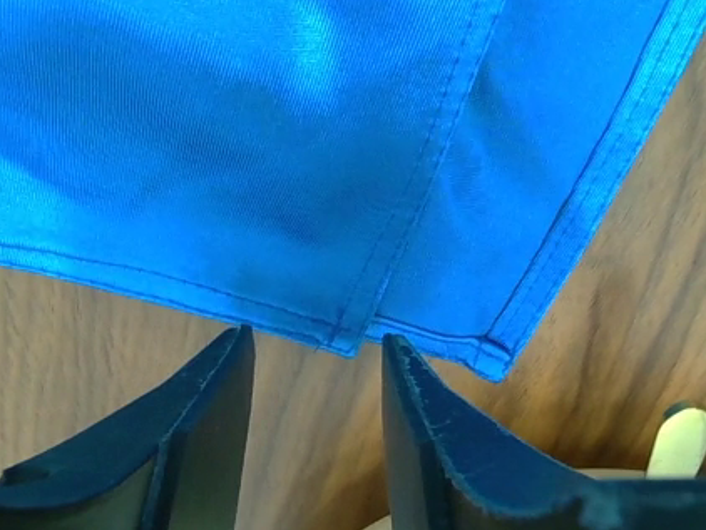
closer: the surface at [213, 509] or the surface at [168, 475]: The surface at [168, 475].
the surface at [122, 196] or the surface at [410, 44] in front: The surface at [410, 44].
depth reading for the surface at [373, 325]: 16.6 centimeters.
